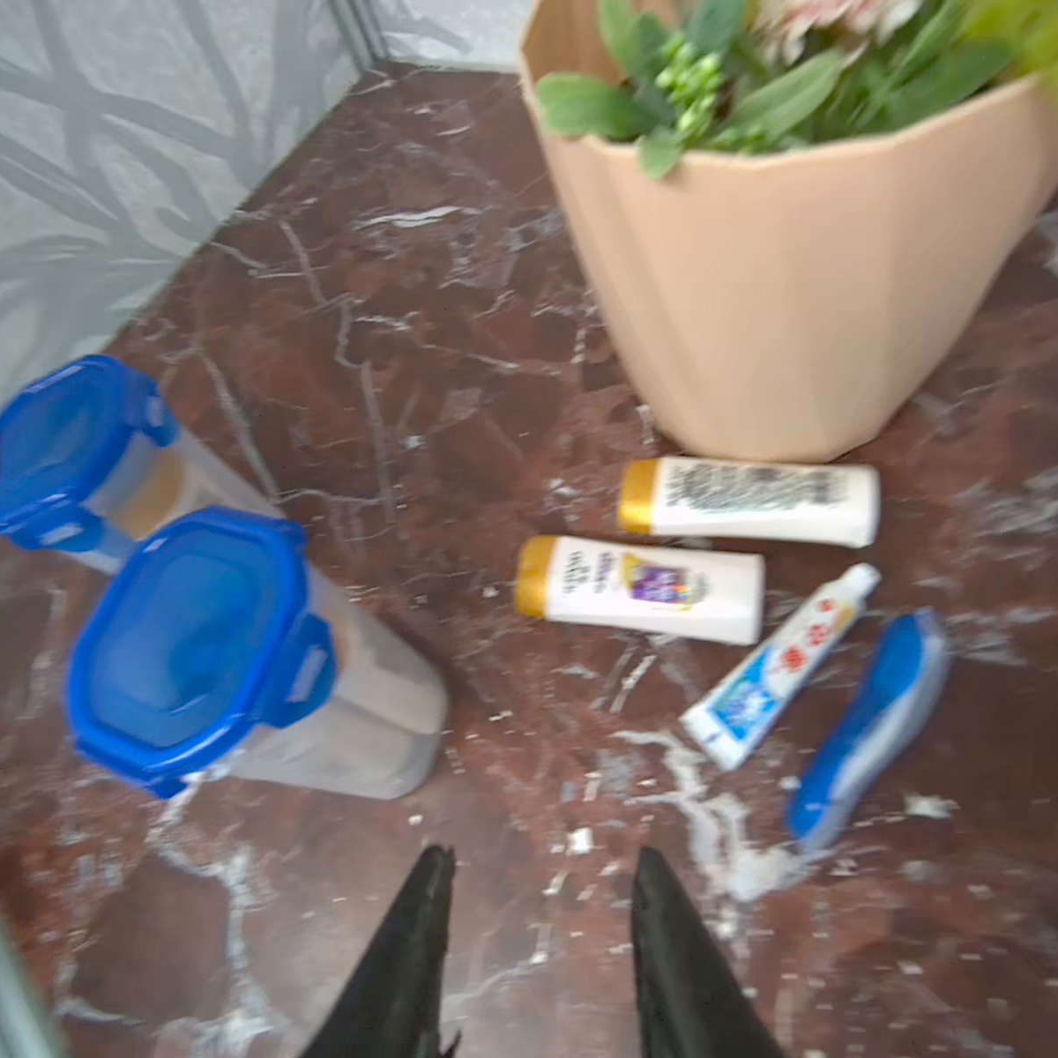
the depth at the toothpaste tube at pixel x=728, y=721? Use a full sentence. In this image, the depth of the toothpaste tube at pixel x=728, y=721 is roughly 269mm.
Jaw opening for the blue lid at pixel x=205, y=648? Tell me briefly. The blue lid at pixel x=205, y=648 has a width of 86mm.
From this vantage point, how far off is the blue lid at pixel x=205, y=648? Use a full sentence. By my estimate, the blue lid at pixel x=205, y=648 is 189mm from the camera.
